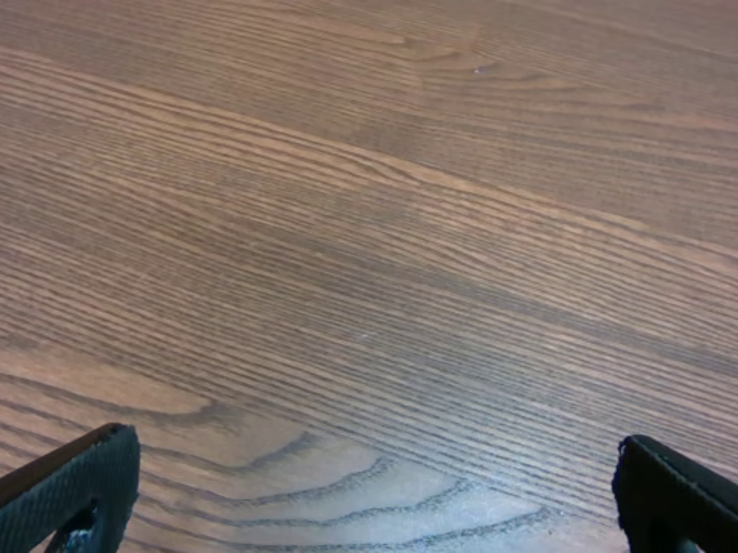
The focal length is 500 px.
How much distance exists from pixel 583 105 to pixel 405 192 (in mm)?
154

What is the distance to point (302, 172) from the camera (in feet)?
0.886

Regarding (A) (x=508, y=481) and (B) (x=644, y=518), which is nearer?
(B) (x=644, y=518)

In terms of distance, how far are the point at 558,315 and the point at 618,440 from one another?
60 mm

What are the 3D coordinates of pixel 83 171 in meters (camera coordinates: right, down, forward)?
(-0.146, -0.054, 0.256)

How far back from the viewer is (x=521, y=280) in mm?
244

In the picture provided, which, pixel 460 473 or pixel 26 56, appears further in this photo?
pixel 26 56

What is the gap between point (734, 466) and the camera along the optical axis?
20.2 cm

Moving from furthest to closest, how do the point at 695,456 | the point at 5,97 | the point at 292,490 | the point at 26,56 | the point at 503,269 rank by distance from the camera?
the point at 26,56
the point at 5,97
the point at 503,269
the point at 695,456
the point at 292,490

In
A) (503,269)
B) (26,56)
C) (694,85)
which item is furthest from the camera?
(694,85)

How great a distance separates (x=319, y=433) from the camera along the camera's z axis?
0.635 ft

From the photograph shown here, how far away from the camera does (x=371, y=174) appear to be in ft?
0.900

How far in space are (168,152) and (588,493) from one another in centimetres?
25.6

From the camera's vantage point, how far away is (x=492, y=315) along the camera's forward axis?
231 mm

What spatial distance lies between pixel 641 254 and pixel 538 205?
0.059 meters

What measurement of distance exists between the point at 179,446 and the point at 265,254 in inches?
3.66

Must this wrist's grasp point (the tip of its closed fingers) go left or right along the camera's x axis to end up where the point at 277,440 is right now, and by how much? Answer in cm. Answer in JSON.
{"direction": "left", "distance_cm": 3.5}

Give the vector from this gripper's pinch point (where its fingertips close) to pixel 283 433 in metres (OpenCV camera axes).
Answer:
(-0.033, 0.027, 0.097)

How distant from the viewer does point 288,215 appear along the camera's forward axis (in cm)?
25.2

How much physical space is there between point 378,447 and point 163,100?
0.232 metres

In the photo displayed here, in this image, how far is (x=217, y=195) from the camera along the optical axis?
0.838 ft

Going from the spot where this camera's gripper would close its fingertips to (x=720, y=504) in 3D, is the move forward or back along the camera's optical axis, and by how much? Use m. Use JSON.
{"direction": "back", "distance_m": 0.028}

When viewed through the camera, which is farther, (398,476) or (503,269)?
(503,269)

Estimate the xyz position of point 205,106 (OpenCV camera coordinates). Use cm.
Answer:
(-9.6, -9.9, 29.2)

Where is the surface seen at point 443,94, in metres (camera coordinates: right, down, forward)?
(0.048, -0.117, 0.321)

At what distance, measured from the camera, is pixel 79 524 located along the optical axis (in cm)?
8.2

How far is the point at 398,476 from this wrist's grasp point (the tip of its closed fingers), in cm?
10.2
